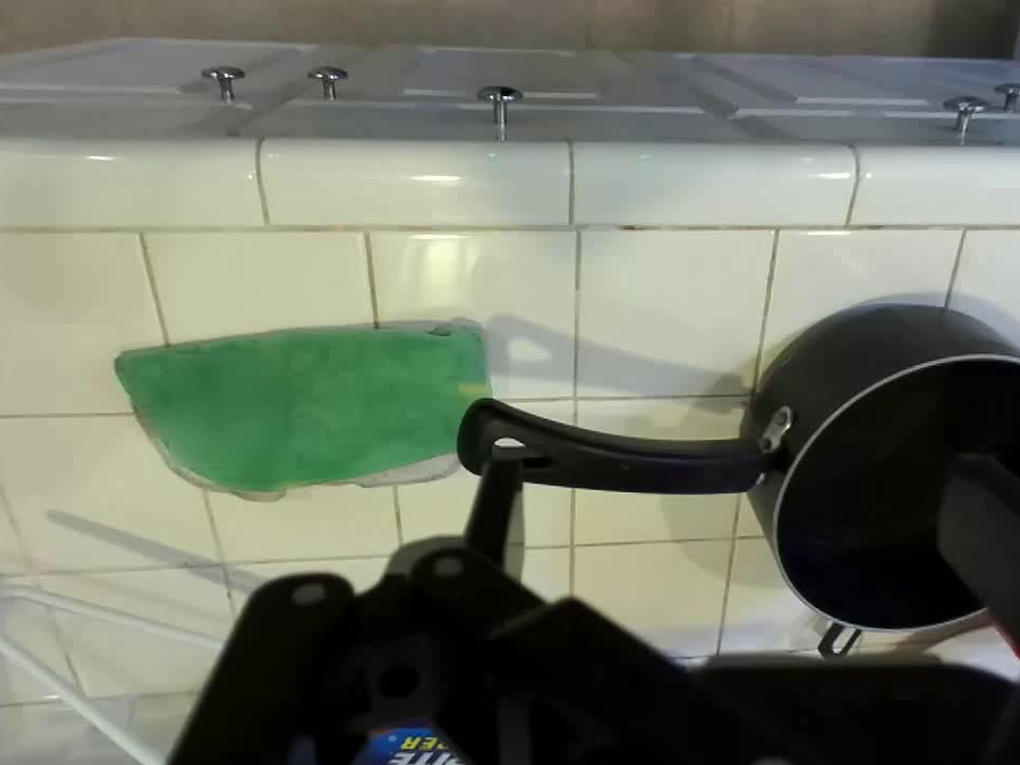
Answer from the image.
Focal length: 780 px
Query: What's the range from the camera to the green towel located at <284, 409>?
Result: about 44.3 cm
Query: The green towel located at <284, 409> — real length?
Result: about 19.7 cm
